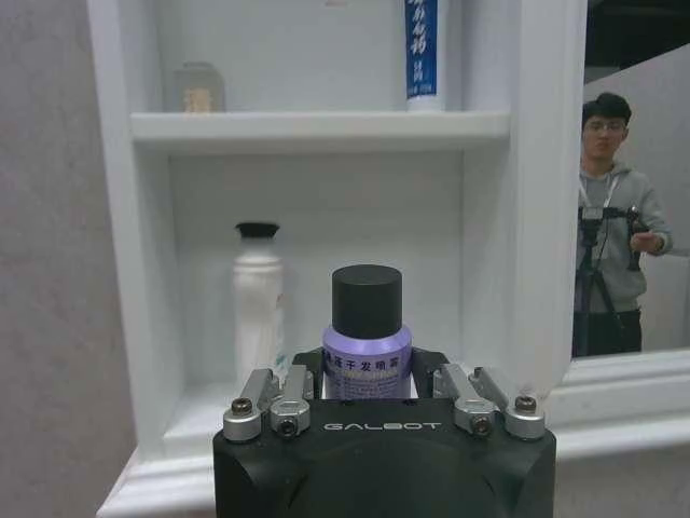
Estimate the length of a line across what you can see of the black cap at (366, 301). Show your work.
Real span ≈ 3.2 cm
Endpoints: (332, 301), (401, 301)
Span in the image = 401 - 332 = 69 px
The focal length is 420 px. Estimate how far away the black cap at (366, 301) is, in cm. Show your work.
Distance = focal length × real span / span in the image = 420 × 3.2 / 69 = 19.5 cm
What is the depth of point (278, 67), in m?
0.347
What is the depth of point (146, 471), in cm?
28.2
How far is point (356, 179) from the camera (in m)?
0.374
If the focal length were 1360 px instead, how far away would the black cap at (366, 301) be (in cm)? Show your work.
Distance = focal length × real span / span in the image = 1360 × 3.2 / 69 = 63.1 cm
